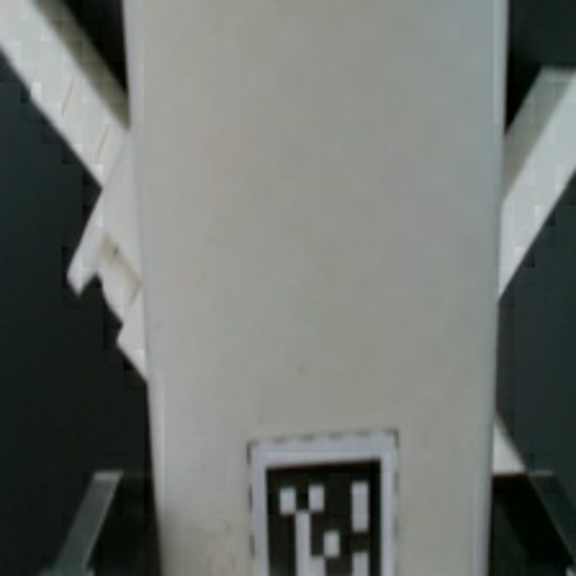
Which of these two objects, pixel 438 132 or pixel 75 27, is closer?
pixel 438 132

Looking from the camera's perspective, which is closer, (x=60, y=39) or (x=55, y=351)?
(x=60, y=39)

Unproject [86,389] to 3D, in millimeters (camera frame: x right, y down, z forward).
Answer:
(-130, 38, 257)

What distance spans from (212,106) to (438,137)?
3.6cm

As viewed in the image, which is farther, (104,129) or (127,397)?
(127,397)

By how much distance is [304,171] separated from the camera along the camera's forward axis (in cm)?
6.6

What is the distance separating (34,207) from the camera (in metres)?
0.237

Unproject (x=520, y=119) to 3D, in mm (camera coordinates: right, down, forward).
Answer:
(122, -49, 218)

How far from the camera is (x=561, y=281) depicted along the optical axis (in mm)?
240

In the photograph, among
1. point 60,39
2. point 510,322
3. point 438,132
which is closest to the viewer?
point 438,132

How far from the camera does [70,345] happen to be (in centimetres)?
25.2

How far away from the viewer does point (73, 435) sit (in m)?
0.263

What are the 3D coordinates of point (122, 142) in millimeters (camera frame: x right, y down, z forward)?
(-84, -39, 200)

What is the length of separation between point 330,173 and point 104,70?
191mm

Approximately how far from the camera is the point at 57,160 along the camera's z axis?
23.3 centimetres

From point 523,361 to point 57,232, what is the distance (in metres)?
0.282

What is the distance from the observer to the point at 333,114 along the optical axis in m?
0.065

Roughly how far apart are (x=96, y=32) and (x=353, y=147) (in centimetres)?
20.3

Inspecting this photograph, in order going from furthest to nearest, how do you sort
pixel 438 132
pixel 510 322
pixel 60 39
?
pixel 510 322
pixel 60 39
pixel 438 132

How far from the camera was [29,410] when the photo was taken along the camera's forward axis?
26.1cm

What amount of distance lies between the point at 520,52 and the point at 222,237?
21.3cm

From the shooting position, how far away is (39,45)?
190mm

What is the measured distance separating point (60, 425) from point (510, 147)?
0.284 meters
